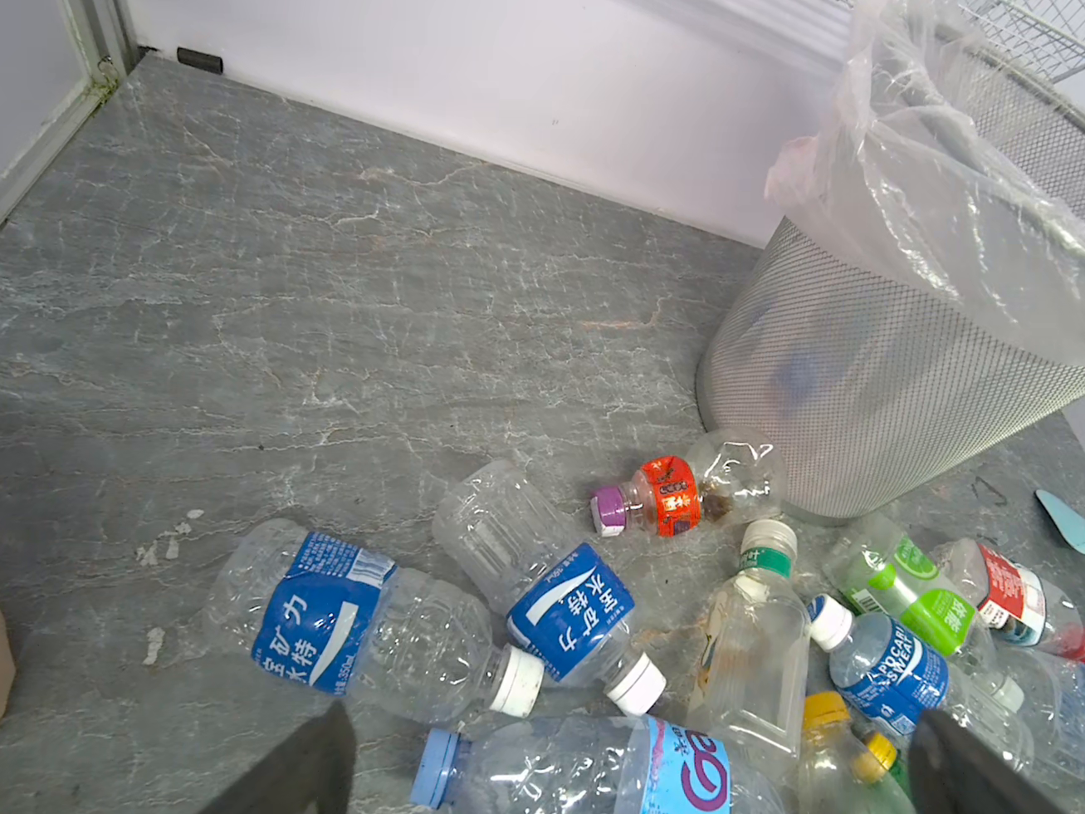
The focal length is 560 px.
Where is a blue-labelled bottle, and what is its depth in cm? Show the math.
Location: (541, 575)
Edge pixels: (462, 483), (649, 710)
Apparent size = √((649 - 462)² + (710 - 483)²) = 294 px
Physical size ≈ 16.5 cm
Depth = focal length · physical size / apparent size = 560 · 16.5 / 294 = 31.4 cm
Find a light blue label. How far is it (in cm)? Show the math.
Location: (325, 595)
Edge pixels: (274, 592), (367, 630)
Apparent size = √((367 - 274)² + (630 - 592)²) = 100 px
Physical size ≈ 4.6 cm
Depth = focal length · physical size / apparent size = 560 · 4.6 / 100 = 25.8 cm
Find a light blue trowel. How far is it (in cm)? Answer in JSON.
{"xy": [1083, 536], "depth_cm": 59.9}
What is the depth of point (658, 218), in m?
0.658
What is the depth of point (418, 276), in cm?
48.1
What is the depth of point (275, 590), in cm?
26.7
